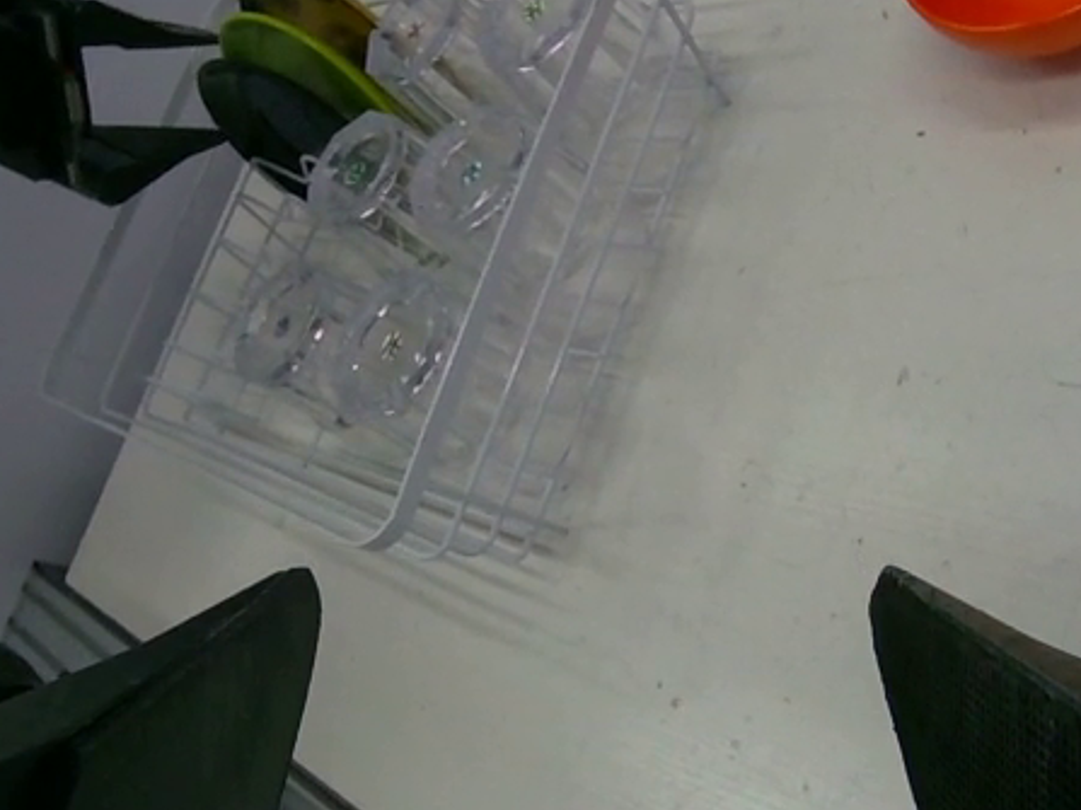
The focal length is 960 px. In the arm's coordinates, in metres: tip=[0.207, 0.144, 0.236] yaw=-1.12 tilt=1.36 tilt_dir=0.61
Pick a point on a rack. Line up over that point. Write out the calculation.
Rack: at (477, 482)
Where the gripper would land: (1013, 715)
Error right in the picture ≈ -0.249 m
Error up in the picture ≈ 0.142 m
Picture right, in the arm's axes = (cos(yaw), sin(yaw)) = (cos(-1.12), sin(-1.12)) = (0.436, -0.900)
Picture up, in the arm's axes = (-sin(yaw), cos(yaw)) = (0.900, 0.436)
Move = error right × picture right + error up × picture up = -0.249 × (0.436, -0.900) + 0.142 × (0.900, 0.436) = (0.019, 0.286) m
Goal = tip + move = (0.207, 0.144) + (0.019, 0.286) = (0.226, 0.430) m
Distance to move = √(0.019² + 0.286²) = 0.287 m
Lined up to begin with (within 0.02 m)? 0.287 ≥ 0.02, so no
